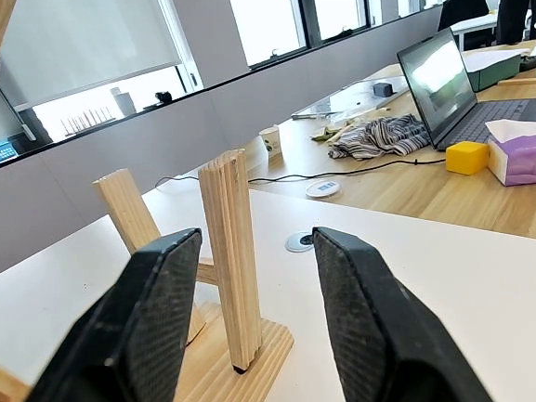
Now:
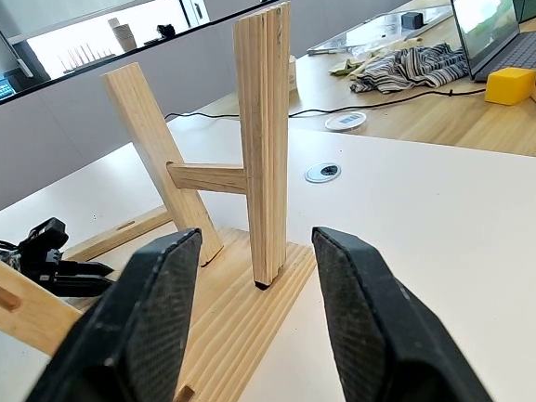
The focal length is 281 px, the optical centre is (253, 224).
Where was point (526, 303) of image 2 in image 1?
hidden
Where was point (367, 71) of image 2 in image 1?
[342, 140]
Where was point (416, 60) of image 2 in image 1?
[384, 132]
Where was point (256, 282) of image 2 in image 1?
[234, 366]
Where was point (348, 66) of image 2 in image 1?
[327, 132]
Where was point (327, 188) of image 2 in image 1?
[305, 259]
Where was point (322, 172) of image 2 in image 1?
[301, 241]
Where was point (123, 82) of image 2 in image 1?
[113, 187]
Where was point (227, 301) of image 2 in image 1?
[205, 386]
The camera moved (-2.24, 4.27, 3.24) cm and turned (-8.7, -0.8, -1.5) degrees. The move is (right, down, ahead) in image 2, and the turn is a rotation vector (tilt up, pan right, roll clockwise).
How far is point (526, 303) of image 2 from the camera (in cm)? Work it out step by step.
Same point in image 1: hidden, so can't triangulate
Depth by eye ~ 22.2 cm
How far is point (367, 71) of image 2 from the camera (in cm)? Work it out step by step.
Same point in image 1: (342, 140)
Lens distortion: small
With the camera's turn undone = (342, 140) rotated by (8.7, 0.8, 1.5) degrees = (355, 93)
Shift in y = 93 - 71 = 22 px
Pixels from centre = 93 - 224 = -131 px
Depth = (focal length * move down - pixels from centre * move ahead) / shift = (281 * 4.27 - (-131) * 3.24) / 22 = (1199.87 - (-424.44)) / 22 = 1624.31 / 22 = 73.8 cm
